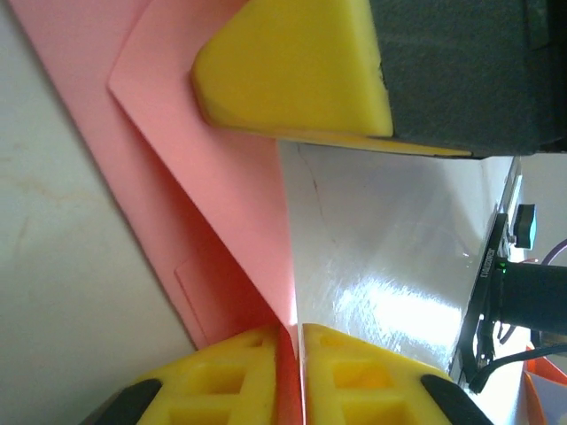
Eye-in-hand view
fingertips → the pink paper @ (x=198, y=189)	4.8 cm.
